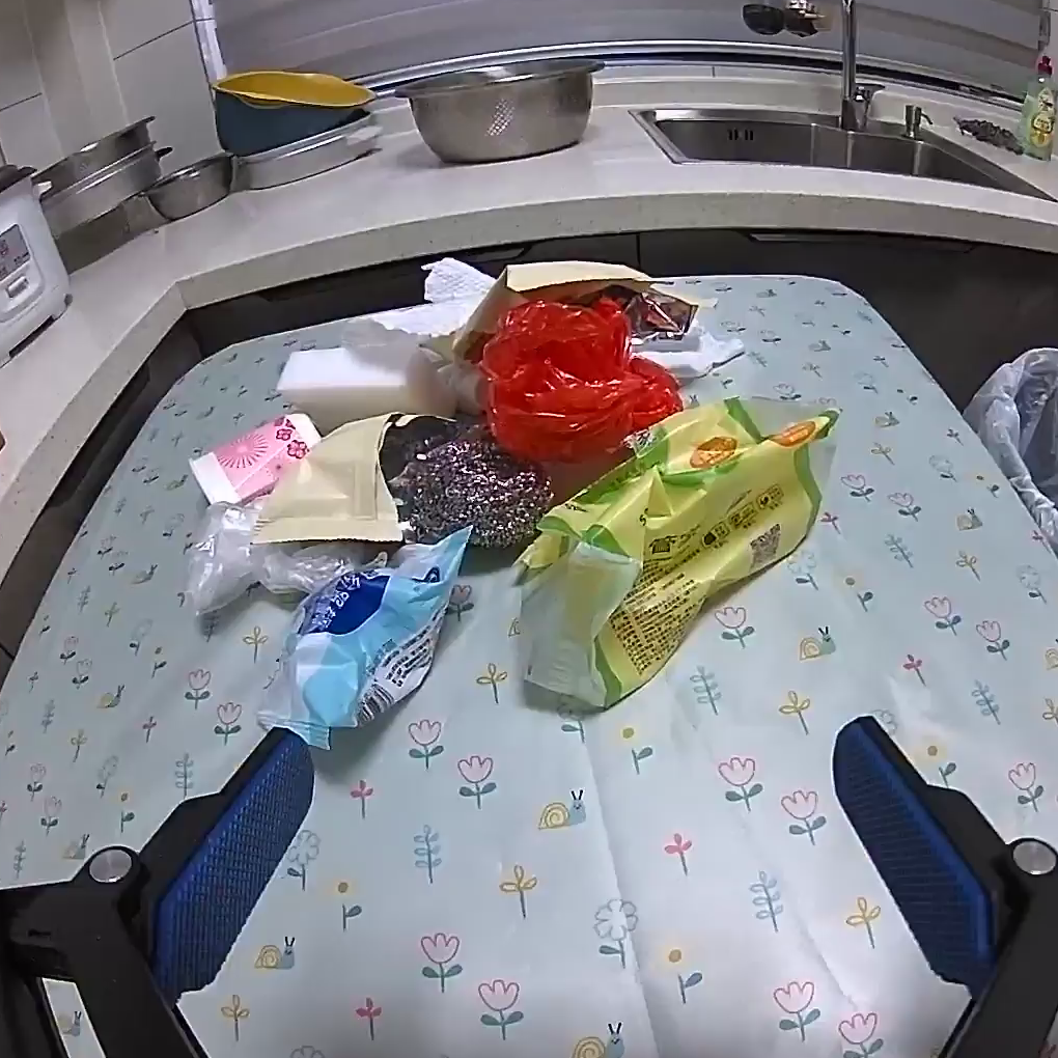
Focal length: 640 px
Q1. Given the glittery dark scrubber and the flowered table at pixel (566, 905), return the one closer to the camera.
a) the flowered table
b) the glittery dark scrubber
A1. a) the flowered table

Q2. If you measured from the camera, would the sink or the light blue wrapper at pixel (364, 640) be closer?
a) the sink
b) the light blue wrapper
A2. b) the light blue wrapper

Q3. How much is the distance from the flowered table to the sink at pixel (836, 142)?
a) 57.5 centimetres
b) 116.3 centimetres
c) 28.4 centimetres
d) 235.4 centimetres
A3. b) 116.3 centimetres

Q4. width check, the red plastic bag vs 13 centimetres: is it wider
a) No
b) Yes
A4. a) No

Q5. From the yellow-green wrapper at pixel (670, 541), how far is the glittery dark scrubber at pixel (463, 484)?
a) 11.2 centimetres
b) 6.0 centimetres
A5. a) 11.2 centimetres

